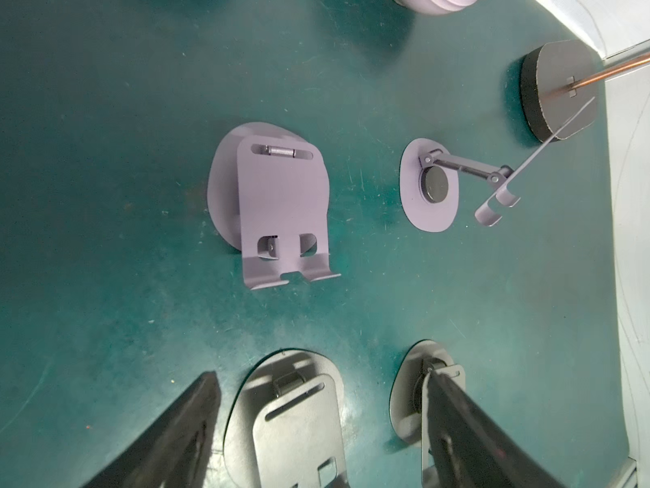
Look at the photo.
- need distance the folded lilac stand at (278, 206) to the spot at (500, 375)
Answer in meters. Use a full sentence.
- Taking depth into account, the folded lilac stand at (278, 206) and the spot at (500, 375) are 0.314 meters apart.
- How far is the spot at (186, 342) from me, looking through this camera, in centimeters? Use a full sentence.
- The spot at (186, 342) appears at a camera distance of 15.6 centimeters.
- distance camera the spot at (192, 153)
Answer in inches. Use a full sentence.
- The spot at (192, 153) appears at a camera distance of 6.2 inches.
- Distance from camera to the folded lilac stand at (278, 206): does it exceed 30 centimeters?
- no
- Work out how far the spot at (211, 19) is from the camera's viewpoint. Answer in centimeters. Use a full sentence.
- Along the camera's viewing axis, the spot at (211, 19) is 16.4 centimeters out.
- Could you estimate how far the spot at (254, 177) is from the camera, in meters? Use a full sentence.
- The camera sees the spot at (254, 177) at a depth of 0.159 meters.
